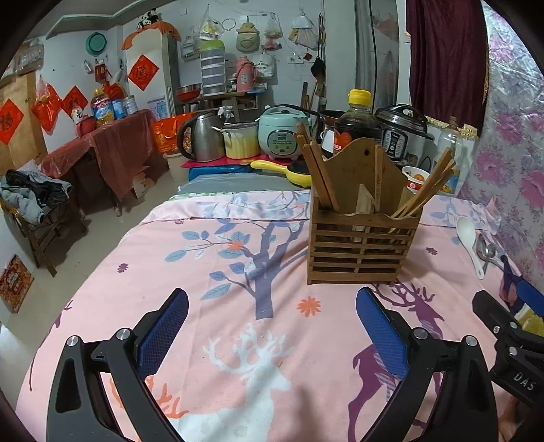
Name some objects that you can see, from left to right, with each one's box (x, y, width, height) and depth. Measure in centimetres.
1. stainless steel kettle: [177, 113, 48, 49]; 82.2 cm
2. yellow pot: [214, 122, 46, 37]; 79.5 cm
3. red thermos: [236, 56, 21, 36]; 146.3 cm
4. yellow frying pan: [250, 160, 61, 28]; 60.0 cm
5. light green rice cooker: [258, 106, 52, 54]; 71.9 cm
6. wooden utensil holder: [308, 190, 114, 94]; 26.0 cm
7. bottle with yellow cap: [334, 89, 48, 63]; 24.4 cm
8. wooden chopstick: [374, 145, 11, 68]; 20.3 cm

